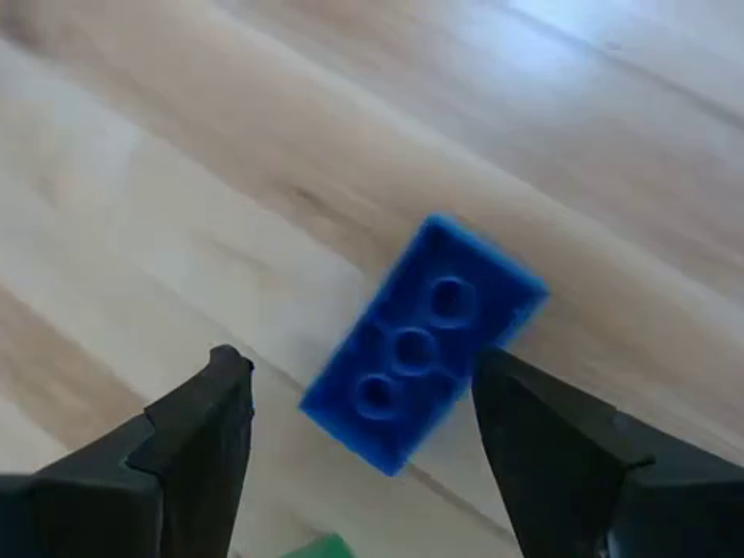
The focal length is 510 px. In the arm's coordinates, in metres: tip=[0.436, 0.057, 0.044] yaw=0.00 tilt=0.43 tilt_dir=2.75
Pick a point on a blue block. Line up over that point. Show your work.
Blue block: pixel (422, 364)
Going straight down, the gripper lands at: (390, 343)
Error right in the image ≈ 0.008 m
Error up in the image ≈ -0.005 m
Image right, in the arm's axes = (cos(yaw), sin(yaw)) = (cos(0.00), sin(0.00)) = (1.000, 0.000)
Image up, in the arm's axes = (-sin(yaw), cos(yaw)) = (0.000, 1.000)
Move = error right × image right + error up × image up = 0.008 × (1.000, 0.000) + (-0.005) × (0.000, 1.000) = (0.008, -0.005) m
New position = tip + move = (0.436, 0.057) + (0.008, -0.005) = (0.444, 0.052) m
Distance to move = √(0.008² + (-0.005)²) = 0.009 m
Lined up already (within 0.02 m)? 0.009 < 0.02, so yes
